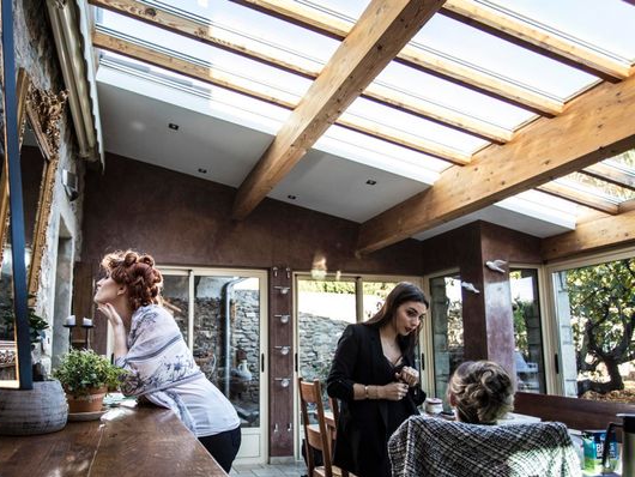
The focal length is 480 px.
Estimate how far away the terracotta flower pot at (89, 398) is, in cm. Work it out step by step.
Edges: (67, 400), (106, 392)
True size ≈ 13.1 cm
Size in pixels = √((106 - 67)² + (400 - 392)²) = 40 px
Distance from the camera = focal length × true size / size in pixels = 480 × 13.1 / 40 = 157.2 cm
